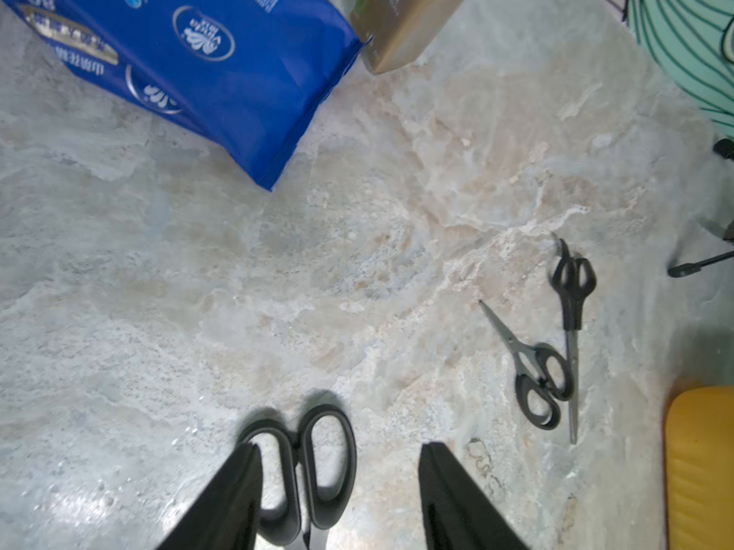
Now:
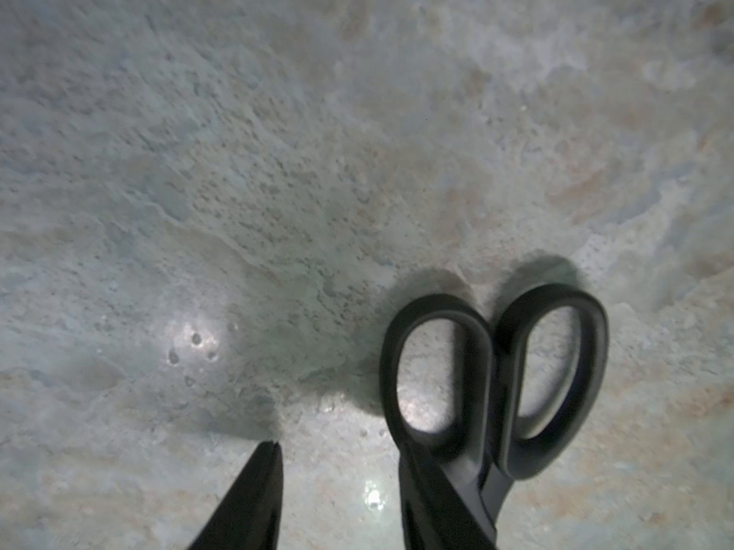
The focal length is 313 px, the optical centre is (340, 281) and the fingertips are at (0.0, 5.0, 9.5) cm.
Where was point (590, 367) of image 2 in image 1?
[350, 450]
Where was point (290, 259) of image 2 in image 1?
[177, 413]
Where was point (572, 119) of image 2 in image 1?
[314, 329]
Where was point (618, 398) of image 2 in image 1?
[382, 464]
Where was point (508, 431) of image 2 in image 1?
[311, 499]
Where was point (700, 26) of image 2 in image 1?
[358, 289]
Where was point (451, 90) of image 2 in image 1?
[255, 324]
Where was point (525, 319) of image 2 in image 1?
[308, 426]
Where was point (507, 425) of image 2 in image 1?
[310, 495]
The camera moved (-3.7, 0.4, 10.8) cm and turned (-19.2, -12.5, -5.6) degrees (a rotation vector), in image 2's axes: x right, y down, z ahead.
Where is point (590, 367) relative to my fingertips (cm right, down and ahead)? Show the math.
Same point in image 1: (350, 450)
Lens distortion: small
With the camera's turn undone = (350, 450) rotated by (19.2, 12.5, 5.6) degrees = (405, 337)
Parallax in x = 405 - 590 = -185 px
Pixels from centre = 405 - 340 = 65 px
Depth = (focal length × move right - pixels from centre × move ahead) / parallax = (313 × (-3.7) - 65 × 10.8) / (-185) = (-1158.1 - 702) / (-185) = -1860.1 / (-185) = 10.1 cm
Right of the camera ≈ 8.1 cm
Down from the camera ≈ 2.6 cm
Offset = (right, down, depth) - fingertips = (8.1, 2.6, 10.1) - (0.0, 5.0, 9.5) = (8.1, -2.4, 0.6) cm
If I closed now, would that point be between the fingertips? no
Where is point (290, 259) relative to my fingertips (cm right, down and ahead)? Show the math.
Same point in image 1: (177, 413)
Lens distortion: small
With the camera's turn undone = (177, 413) rotated by (19.2, 12.5, 5.6) degrees = (259, 284)
Parallax in x = 259 - 290 = -31 px
Pixels from centre = 259 - 340 = -81 px
Depth = (focal length × move right - pixels from centre × move ahead) / parallax = (313 × (-3.7) - (-81) × 10.8) / (-31) = (-1158.1 - (-874.8)) / (-31) = -283.3 / (-31) = 9.1 cm
Right of the camera = (x - centre x) × depth / focal length = (290 - 340) × 9.1 / 313 = -1.5 cm
Down from the camera = (y - centre y) × depth / focal length = (259 - 281) × 9.1 / 313 = -0.6 cm
Offset = (right, down, depth) - fingertips = (-1.5, -0.6, 9.1) - (0.0, 5.0, 9.5) = (-1.5, -5.6, -0.4) cm
If I closed now, would that point be between the fingertips? no
